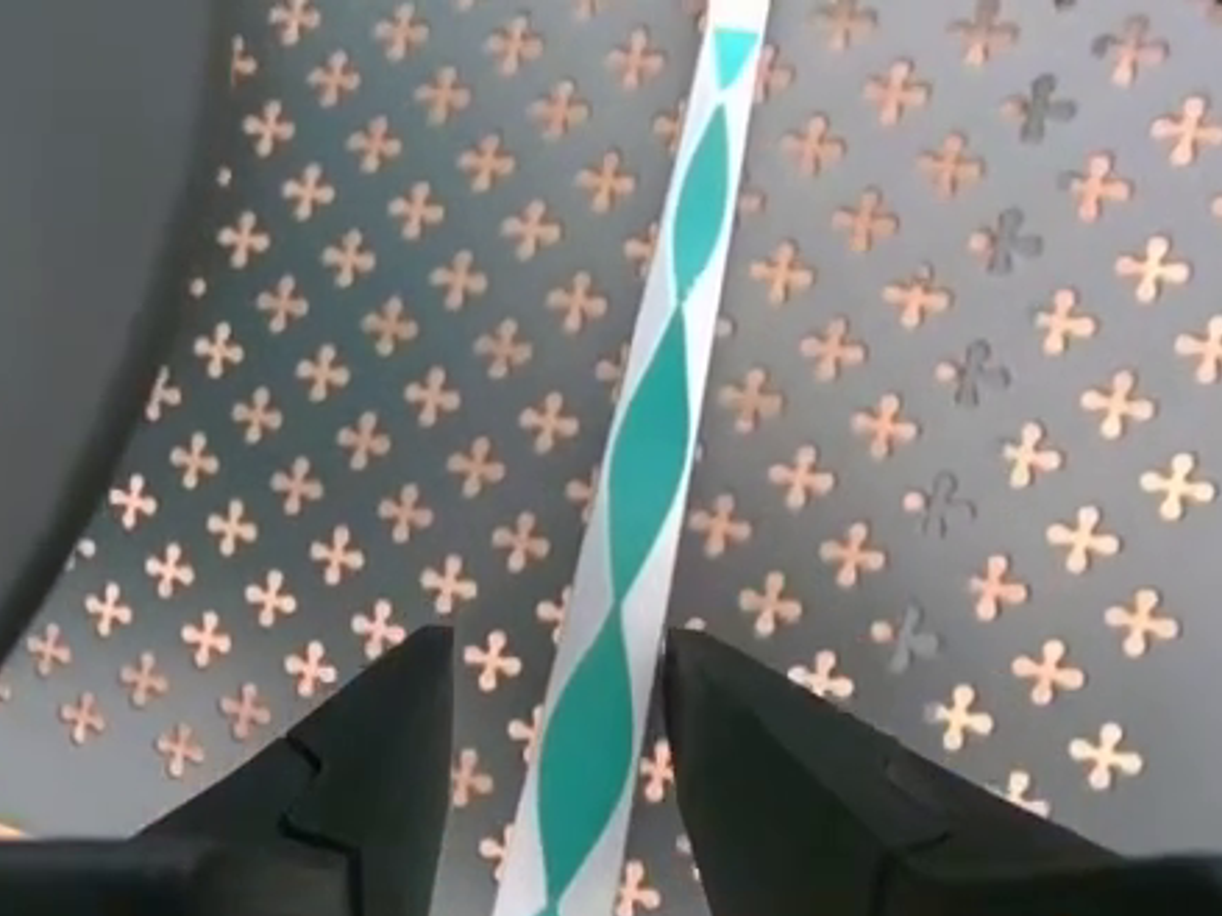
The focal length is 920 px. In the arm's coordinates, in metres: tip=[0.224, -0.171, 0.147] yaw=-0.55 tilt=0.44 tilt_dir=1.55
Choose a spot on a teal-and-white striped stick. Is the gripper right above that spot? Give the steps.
Teal-and-white striped stick: pixel (644, 466)
Where the gripper would land: (592, 651)
Gap right in the image ≈ 0.006 m
Gap up in the image ≈ 0.025 m
Image right, in the arm's axes = (cos(yaw), sin(yaw)) = (cos(-0.55), sin(-0.55)) = (0.853, -0.523)
Image up, in the arm's axes = (-sin(yaw), cos(yaw)) = (0.523, 0.853)
Move = gap right · image right + gap up · image up = 0.006 · (0.853, -0.523) + 0.025 · (0.523, 0.853) = (0.018, 0.018) m
Goal = tip + move = (0.224, -0.171) + (0.018, 0.018) = (0.242, -0.153) m
Distance to move = √(0.018² + 0.018²) = 0.025 m
Lined up (within 0.02 m)? 0.025 ≥ 0.02, so no
